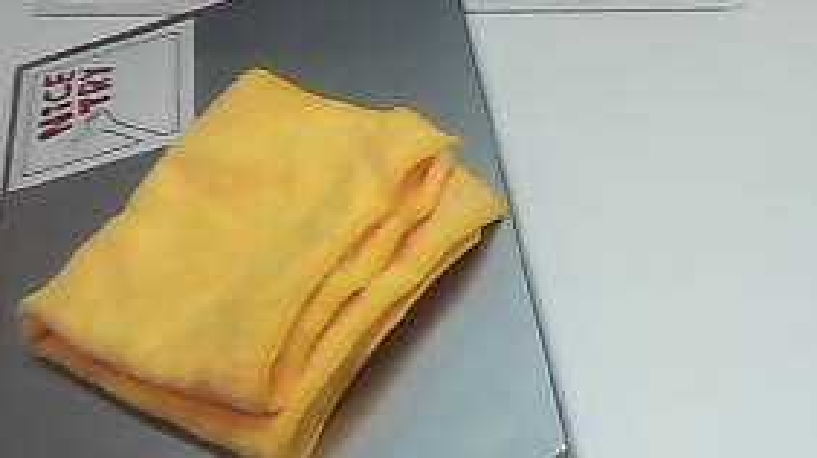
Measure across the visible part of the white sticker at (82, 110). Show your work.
Physical size: about 9.0 cm
Edge pixels: (14, 130), (192, 78)
Size in pixels = sqrt((192 - 14)^2 + (130 - 78)^2) = 185 px
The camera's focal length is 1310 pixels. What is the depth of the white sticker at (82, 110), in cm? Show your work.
Depth = focal length * physical size / size in pixels = 1310 * 9.0 / 185 = 63.7 cm
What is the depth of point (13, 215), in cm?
59.6
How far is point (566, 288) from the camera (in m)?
0.52
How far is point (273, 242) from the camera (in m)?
0.52
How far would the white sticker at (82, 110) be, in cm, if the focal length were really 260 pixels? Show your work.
Depth = focal length * physical size / size in pixels = 260 * 9.0 / 185 = 12.6 cm
